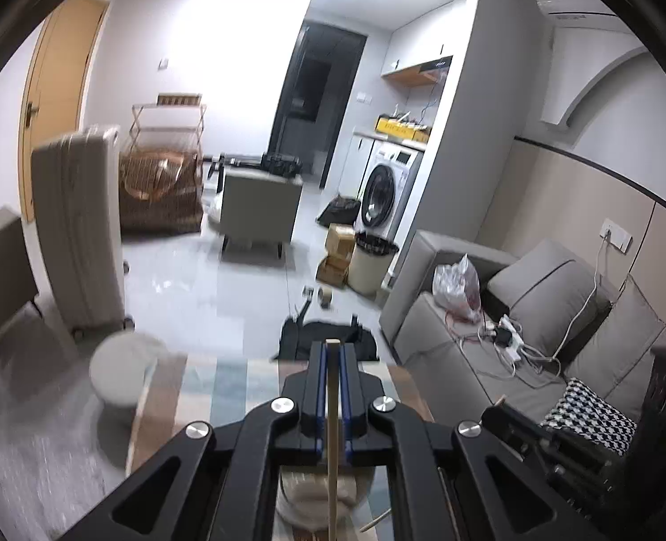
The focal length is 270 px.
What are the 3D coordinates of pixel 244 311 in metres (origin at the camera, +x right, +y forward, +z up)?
(-0.396, 1.179, -0.179)

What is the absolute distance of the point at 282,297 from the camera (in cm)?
134.0

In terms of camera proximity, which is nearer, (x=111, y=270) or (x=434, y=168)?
(x=111, y=270)

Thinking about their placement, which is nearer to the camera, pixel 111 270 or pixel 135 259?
pixel 111 270

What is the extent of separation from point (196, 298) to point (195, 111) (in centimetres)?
172.5

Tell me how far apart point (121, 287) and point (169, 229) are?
31.00 inches

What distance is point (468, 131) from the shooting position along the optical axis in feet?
4.132

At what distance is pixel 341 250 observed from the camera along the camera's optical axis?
1.745 metres

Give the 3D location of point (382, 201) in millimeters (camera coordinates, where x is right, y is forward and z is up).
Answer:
(336, 1813, 475)

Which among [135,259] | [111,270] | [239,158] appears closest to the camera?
[111,270]

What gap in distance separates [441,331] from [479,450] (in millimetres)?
854

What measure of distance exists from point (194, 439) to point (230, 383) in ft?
1.546

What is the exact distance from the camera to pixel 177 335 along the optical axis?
94.0 centimetres

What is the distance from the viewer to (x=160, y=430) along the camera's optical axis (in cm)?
33.1

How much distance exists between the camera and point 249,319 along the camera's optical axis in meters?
1.145

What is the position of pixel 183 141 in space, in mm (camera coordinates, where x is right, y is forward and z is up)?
(-1282, 1935, 1134)

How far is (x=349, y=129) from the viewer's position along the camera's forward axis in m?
2.899

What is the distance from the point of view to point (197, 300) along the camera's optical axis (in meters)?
1.149

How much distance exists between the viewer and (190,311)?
1.080 meters

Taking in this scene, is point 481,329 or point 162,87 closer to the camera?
point 481,329

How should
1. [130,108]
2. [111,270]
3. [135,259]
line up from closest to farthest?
1. [111,270]
2. [135,259]
3. [130,108]

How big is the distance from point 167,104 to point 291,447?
248.5 centimetres

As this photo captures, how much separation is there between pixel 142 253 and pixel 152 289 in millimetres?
363
